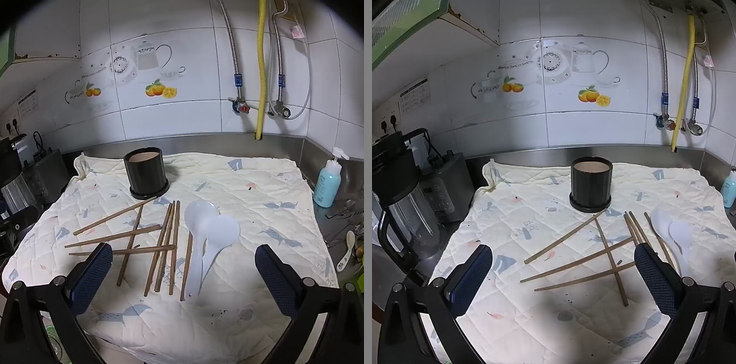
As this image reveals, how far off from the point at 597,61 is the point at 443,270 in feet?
2.22

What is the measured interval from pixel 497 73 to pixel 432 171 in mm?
338

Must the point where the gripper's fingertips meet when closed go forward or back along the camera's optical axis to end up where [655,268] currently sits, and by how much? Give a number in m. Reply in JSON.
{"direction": "back", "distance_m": 0.055}

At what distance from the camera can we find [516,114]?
0.50 metres

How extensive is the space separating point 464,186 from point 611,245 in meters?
0.42

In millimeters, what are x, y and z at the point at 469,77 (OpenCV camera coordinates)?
(-273, -339, 429)

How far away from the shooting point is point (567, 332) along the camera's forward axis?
0.595 feet

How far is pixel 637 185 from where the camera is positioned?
0.51 m

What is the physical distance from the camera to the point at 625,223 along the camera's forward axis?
0.38m

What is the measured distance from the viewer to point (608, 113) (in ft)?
1.62

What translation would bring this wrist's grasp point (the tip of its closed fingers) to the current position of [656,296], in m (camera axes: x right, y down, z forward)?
(0.049, 0.016, -0.063)

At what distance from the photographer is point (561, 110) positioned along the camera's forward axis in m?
0.50

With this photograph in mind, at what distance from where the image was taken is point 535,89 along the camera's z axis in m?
0.46

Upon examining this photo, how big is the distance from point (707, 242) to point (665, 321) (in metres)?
0.23

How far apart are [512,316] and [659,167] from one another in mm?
635

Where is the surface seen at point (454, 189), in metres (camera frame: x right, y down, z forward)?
(-0.266, 0.015, 0.404)

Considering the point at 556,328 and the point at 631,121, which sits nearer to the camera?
the point at 556,328

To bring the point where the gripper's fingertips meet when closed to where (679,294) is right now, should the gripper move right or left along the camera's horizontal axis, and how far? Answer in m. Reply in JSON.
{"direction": "right", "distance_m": 0.050}

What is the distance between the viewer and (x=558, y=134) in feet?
1.75

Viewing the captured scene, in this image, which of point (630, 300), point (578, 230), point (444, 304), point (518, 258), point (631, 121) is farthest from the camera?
point (631, 121)

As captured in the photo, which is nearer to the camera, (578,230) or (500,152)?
(578,230)

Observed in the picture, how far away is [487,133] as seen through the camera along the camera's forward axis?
528 millimetres

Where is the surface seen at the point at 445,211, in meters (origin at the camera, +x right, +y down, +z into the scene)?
(-0.304, 0.077, 0.404)

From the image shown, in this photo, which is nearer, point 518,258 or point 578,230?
point 518,258

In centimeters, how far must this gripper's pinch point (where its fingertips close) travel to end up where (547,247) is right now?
22.9

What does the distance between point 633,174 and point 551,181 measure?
10.75 inches

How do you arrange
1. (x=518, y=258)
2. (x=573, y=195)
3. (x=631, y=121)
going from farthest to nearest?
(x=631, y=121) → (x=573, y=195) → (x=518, y=258)
